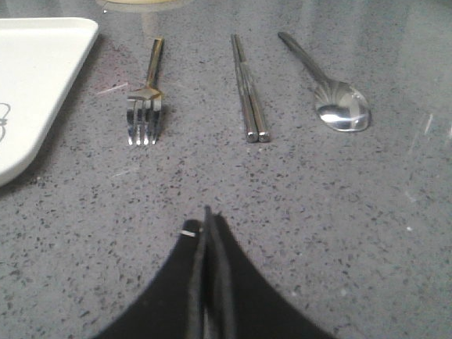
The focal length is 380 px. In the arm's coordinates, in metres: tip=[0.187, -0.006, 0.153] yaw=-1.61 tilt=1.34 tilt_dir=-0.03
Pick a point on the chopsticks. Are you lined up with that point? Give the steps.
Chopsticks: at (249, 93)
Going straight down, the gripper lands at: (217, 333)
Gap right in the image ≈ 0.032 m
Gap up in the image ≈ 0.177 m
Image right, in the arm's axes = (cos(yaw), sin(yaw)) = (cos(-1.61), sin(-1.61)) = (-0.039, -0.999)
Image up, in the arm's axes = (-sin(yaw), cos(yaw)) = (0.999, -0.039)
Move = gap right × image right + gap up × image up = 0.032 × (-0.039, -0.999) + 0.177 × (0.999, -0.039) = (0.176, -0.039) m
Goal = tip + move = (0.187, -0.006) + (0.176, -0.039) = (0.363, -0.045) m
Distance to move = √(0.176² + (-0.039)²) = 0.180 m
Lined up (within 0.02 m)? 0.180 ≥ 0.02, so no
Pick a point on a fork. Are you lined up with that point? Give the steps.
Fork: at (148, 97)
Going straight down, the gripper lands at: (217, 333)
Gap right in the image ≈ -0.039 m
Gap up in the image ≈ 0.159 m
Image right, in the arm's axes = (cos(yaw), sin(yaw)) = (cos(-1.61), sin(-1.61)) = (-0.039, -0.999)
Image up, in the arm's axes = (-sin(yaw), cos(yaw)) = (0.999, -0.039)
Move = gap right × image right + gap up × image up = -0.039 × (-0.039, -0.999) + 0.159 × (0.999, -0.039) = (0.160, 0.033) m
Goal = tip + move = (0.187, -0.006) + (0.160, 0.033) = (0.347, 0.027) m
Distance to move = √(0.160² + 0.033²) = 0.163 m
Lined up (within 0.02 m)? 0.163 ≥ 0.02, so no
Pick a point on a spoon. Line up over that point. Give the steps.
Spoon: at (327, 81)
Going straight down, the gripper lands at: (217, 333)
Gap right in the image ≈ 0.095 m
Gap up in the image ≈ 0.201 m
Image right, in the arm's axes = (cos(yaw), sin(yaw)) = (cos(-1.61), sin(-1.61)) = (-0.039, -0.999)
Image up, in the arm's axes = (-sin(yaw), cos(yaw)) = (0.999, -0.039)
Move = gap right × image right + gap up × image up = 0.095 × (-0.039, -0.999) + 0.201 × (0.999, -0.039) = (0.197, -0.103) m
Goal = tip + move = (0.187, -0.006) + (0.197, -0.103) = (0.384, -0.109) m
Distance to move = √(0.197² + (-0.103)²) = 0.222 m
Lined up already (within 0.02 m)? 0.222 ≥ 0.02, so no
